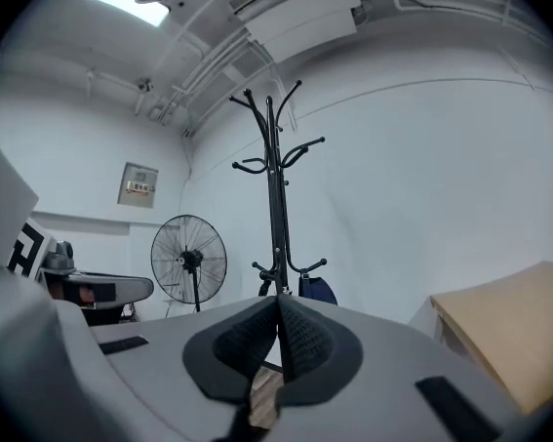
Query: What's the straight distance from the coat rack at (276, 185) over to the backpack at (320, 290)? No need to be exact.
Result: 35 centimetres
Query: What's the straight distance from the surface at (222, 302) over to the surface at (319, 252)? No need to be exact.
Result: 122 centimetres
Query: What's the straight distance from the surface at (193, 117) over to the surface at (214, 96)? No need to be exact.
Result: 51 centimetres
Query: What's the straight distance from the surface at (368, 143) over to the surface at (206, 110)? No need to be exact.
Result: 233 centimetres
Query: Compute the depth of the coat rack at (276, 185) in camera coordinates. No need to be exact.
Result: 48 centimetres
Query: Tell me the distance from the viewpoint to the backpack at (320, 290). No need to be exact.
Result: 40 centimetres
